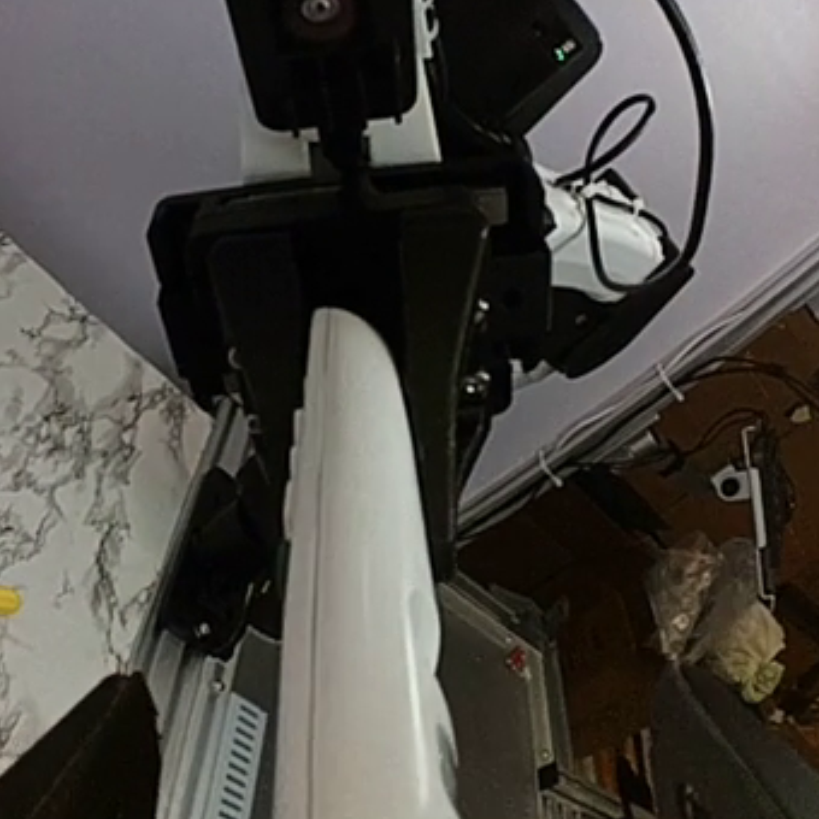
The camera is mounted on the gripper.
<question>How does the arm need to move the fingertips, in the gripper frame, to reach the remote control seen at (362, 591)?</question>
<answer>Left: 0.2 in / up: 0.5 in / forward: 0.4 in.</answer>
